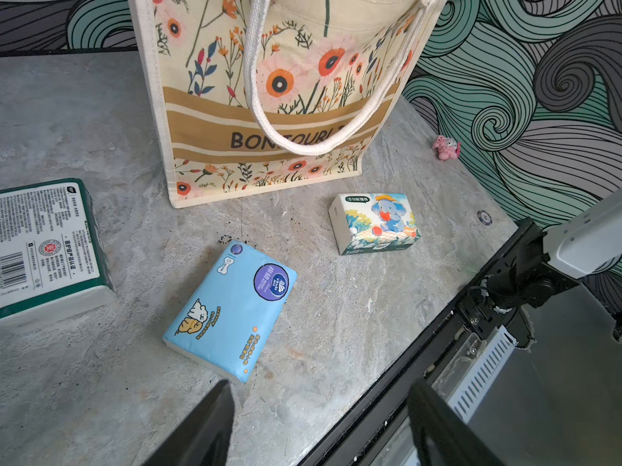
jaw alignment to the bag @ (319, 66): left: 0.1 inches, up: 4.5 inches
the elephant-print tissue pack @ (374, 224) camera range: 17.0 inches
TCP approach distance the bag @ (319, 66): 10.5 inches
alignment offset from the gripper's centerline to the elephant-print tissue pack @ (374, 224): right: 3.4 inches, down: 3.5 inches
